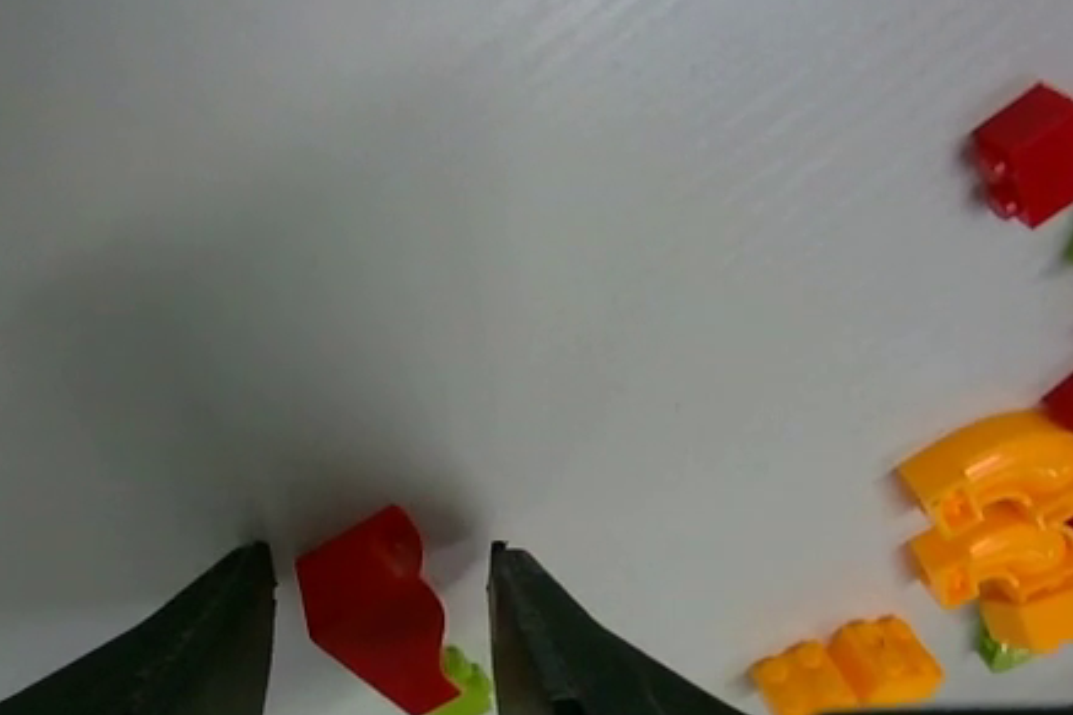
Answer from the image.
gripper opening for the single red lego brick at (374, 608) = 1.9 centimetres
